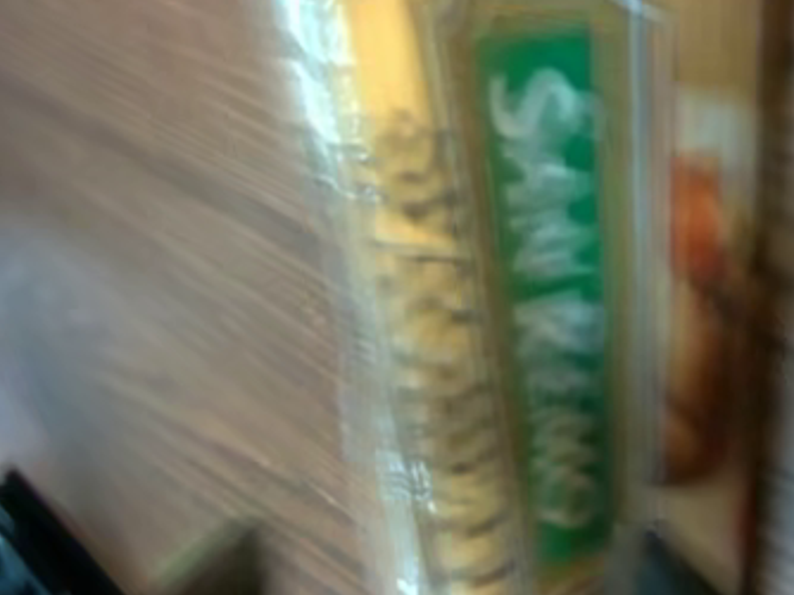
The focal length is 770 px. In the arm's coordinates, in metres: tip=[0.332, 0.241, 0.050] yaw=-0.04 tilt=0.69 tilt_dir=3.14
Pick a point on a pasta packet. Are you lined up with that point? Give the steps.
Pasta packet: pixel (512, 329)
Going straight down, the gripper lands at: (467, 539)
Error right in the picture ≈ -0.002 m
Error up in the picture ≈ 0.025 m
Picture right, in the arm's axes = (cos(yaw), sin(yaw)) = (cos(-0.04), sin(-0.04)) = (0.999, -0.040)
Picture up, in the arm's axes = (-sin(yaw), cos(yaw)) = (0.040, 0.999)
Move = error right × picture right + error up × picture up = -0.002 × (0.999, -0.040) + 0.025 × (0.040, 0.999) = (-0.001, 0.025) m
New position = tip + move = (0.332, 0.241) + (-0.001, 0.025) = (0.331, 0.266) m
Length of the move = √((-0.001)² + 0.025²) = 0.025 m
Lined up (within 0.02 m)? 0.025 ≥ 0.02, so no
